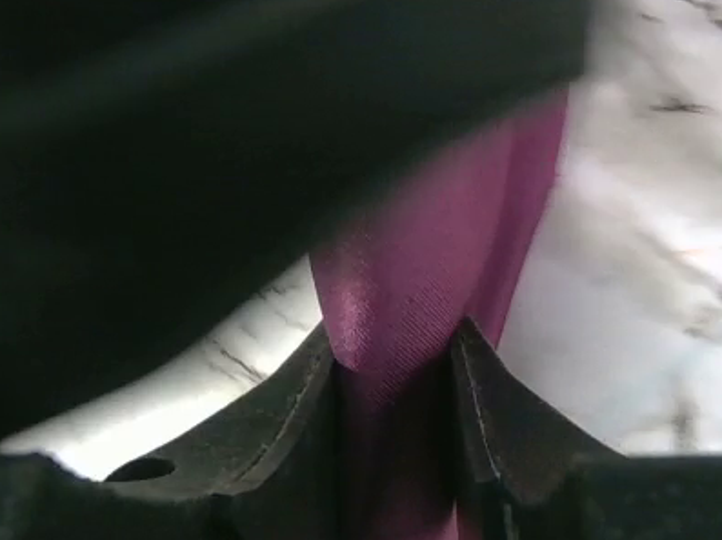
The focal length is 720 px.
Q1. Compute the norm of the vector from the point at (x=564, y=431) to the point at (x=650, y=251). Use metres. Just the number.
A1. 0.061

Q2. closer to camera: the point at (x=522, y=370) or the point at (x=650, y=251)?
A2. point at (x=650, y=251)

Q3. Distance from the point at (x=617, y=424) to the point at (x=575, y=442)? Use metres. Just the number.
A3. 0.072

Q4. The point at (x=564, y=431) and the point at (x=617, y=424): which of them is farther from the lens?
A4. point at (x=617, y=424)

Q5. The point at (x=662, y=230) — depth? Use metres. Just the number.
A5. 0.129

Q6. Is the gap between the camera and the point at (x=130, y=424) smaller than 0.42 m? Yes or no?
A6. Yes

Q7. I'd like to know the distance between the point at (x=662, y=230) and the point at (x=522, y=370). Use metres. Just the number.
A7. 0.043

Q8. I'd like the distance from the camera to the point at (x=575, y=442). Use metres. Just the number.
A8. 0.081

